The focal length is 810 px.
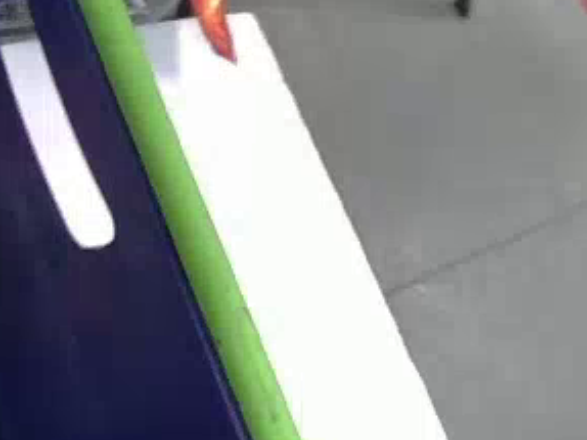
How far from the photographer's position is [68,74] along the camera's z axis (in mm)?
268

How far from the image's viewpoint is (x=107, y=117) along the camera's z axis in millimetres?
257

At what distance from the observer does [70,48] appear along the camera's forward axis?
26.3 cm

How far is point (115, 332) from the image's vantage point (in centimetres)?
28.5

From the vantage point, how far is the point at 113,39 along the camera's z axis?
25.4 centimetres

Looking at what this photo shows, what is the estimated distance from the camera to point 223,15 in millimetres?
611

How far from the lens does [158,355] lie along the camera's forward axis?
26.9cm

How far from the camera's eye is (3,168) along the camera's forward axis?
12.52 inches

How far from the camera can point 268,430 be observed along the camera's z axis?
0.812 ft
